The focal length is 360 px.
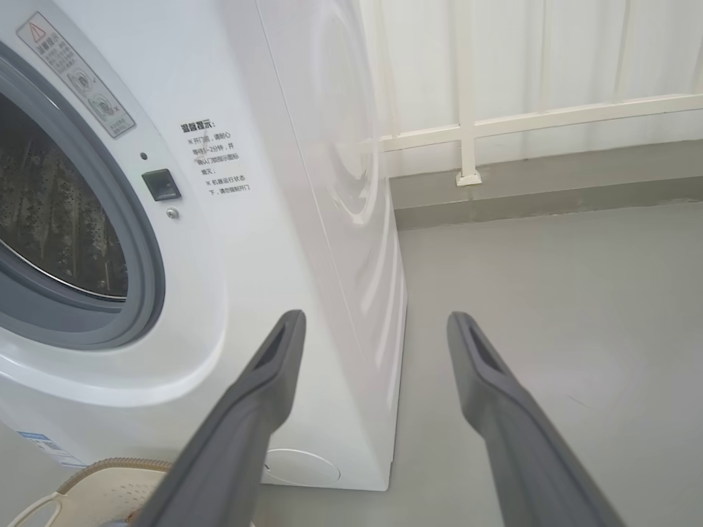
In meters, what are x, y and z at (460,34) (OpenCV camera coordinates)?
(0.256, -0.540, 0.813)

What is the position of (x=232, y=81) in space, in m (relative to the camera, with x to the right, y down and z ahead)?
(-0.066, -0.101, 0.197)

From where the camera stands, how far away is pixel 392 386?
0.538 m

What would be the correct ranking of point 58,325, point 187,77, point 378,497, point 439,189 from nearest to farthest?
point 187,77 < point 58,325 < point 378,497 < point 439,189

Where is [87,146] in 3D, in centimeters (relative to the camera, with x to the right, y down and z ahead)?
(-18.8, -8.3, 25.2)

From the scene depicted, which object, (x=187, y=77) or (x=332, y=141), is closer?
(x=187, y=77)

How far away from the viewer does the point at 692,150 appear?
2.943 feet

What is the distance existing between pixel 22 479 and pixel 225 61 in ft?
2.846

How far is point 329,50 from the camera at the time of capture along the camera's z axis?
34.2 cm

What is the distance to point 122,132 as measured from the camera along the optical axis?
0.800 feet

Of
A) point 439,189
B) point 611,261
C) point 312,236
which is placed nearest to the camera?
point 312,236

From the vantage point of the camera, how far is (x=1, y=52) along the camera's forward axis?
22.3 cm

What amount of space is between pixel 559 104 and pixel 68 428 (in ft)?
4.002

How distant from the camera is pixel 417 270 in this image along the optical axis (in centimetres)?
89.2

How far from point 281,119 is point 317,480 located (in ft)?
1.420

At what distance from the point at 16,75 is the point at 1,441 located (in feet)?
2.903

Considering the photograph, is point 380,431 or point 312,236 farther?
point 380,431

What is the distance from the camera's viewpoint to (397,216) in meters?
1.018

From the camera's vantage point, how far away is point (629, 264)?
73.1 centimetres

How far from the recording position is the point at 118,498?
0.474m

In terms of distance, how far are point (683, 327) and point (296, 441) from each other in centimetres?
66.1

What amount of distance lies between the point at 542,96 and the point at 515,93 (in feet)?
0.223

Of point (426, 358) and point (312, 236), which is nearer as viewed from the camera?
point (312, 236)
